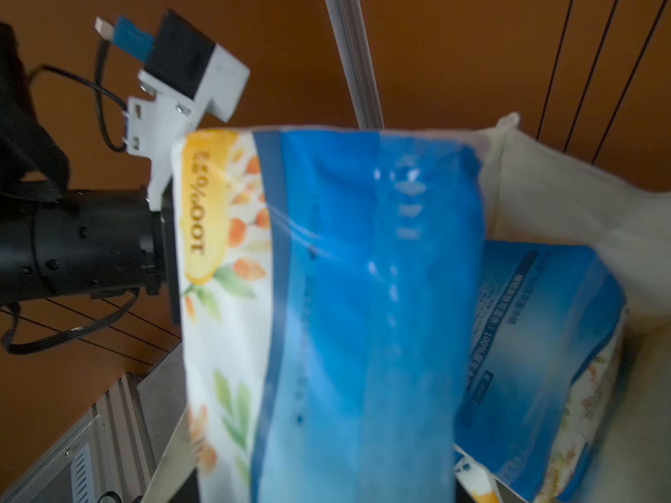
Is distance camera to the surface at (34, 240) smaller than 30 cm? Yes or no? Yes.
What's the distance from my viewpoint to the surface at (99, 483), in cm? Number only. 44.6
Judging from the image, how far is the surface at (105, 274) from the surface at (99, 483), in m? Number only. 0.510
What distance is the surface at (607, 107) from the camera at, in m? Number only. 0.351
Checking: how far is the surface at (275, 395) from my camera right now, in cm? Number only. 5.6
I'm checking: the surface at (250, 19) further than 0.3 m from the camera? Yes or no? Yes.
